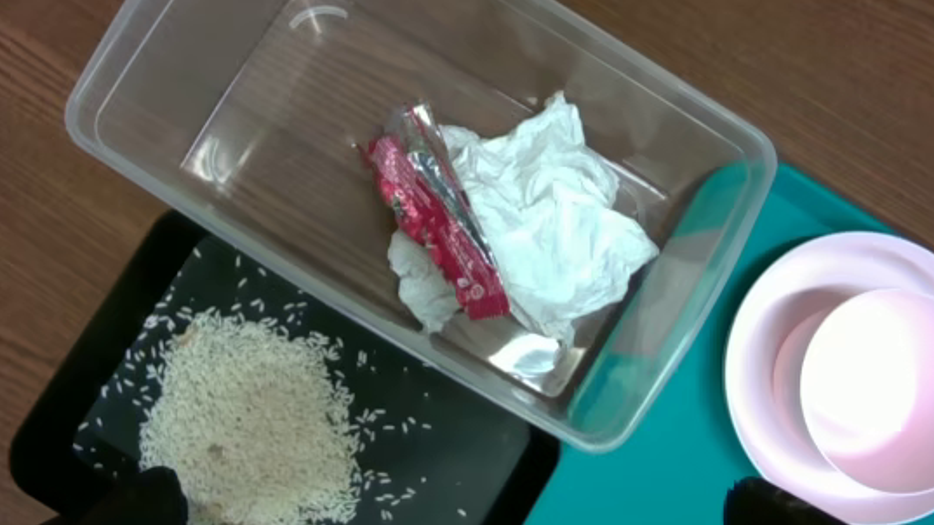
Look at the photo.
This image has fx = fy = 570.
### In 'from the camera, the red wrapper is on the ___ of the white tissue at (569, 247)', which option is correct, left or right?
left

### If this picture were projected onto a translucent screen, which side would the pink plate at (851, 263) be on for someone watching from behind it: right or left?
left

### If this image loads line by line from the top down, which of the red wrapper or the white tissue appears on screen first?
the red wrapper

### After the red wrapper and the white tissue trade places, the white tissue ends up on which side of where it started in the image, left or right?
left

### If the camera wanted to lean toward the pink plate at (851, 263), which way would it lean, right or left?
right

